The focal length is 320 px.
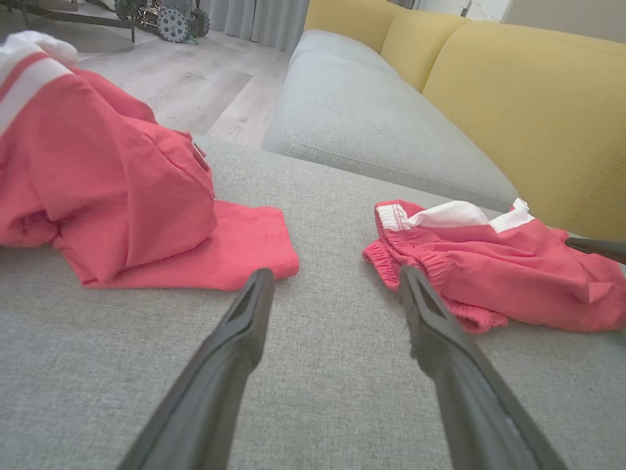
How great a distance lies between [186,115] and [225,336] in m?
1.467

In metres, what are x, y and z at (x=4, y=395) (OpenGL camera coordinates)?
(-0.134, -0.070, -0.137)

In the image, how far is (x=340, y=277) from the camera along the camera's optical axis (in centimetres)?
23.6

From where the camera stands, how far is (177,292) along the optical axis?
0.195m

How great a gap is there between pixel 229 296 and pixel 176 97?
1561mm

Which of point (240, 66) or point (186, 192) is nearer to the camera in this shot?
point (186, 192)

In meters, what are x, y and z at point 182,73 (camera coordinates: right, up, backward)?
(-0.706, 0.879, -1.806)

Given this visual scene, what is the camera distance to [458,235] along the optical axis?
0.831ft

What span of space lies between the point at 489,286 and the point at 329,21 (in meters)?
2.762

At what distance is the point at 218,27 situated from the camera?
316.4 centimetres

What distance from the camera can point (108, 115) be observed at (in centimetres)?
15.8

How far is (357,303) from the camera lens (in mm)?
219

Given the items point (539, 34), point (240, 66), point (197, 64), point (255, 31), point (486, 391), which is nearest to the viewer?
point (486, 391)

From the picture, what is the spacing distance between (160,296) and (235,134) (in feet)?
4.071

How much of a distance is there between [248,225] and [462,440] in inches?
8.13

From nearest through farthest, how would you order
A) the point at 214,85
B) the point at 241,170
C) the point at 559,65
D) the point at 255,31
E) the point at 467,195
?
the point at 241,170 → the point at 467,195 → the point at 559,65 → the point at 214,85 → the point at 255,31

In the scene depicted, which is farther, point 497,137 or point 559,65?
point 497,137

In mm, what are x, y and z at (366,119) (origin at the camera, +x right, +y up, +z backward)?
(114, 242, -677)

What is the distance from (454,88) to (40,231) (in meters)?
1.321

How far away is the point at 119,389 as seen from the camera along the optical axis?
149 millimetres

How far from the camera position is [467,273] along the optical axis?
208 millimetres

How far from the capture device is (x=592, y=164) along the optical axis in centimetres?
57.0

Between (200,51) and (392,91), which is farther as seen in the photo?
(200,51)
